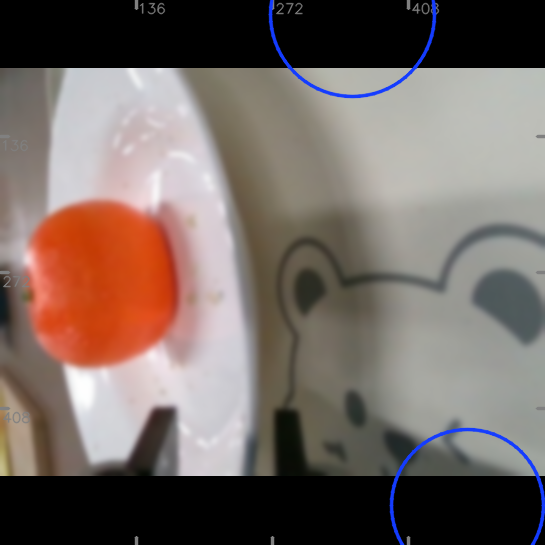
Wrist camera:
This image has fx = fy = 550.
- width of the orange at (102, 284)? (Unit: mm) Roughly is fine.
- about 66 mm
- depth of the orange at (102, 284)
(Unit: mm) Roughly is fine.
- about 228 mm
